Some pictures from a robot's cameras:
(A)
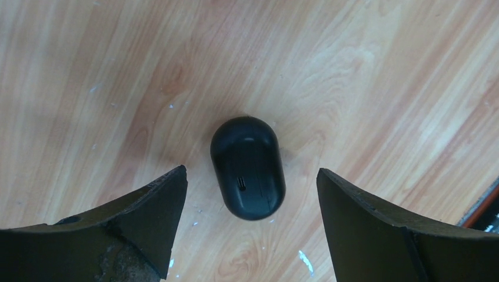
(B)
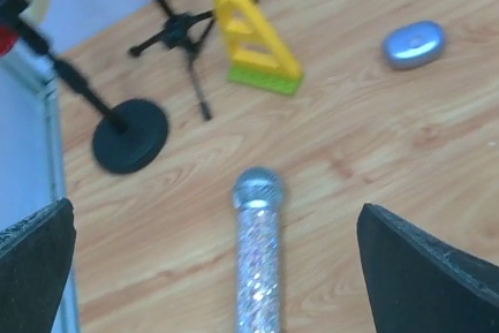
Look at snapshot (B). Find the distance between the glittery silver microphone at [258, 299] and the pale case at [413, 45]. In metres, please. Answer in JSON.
{"answer_m": 0.304}

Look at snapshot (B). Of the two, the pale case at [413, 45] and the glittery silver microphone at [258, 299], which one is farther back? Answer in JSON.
{"answer": "pale case"}

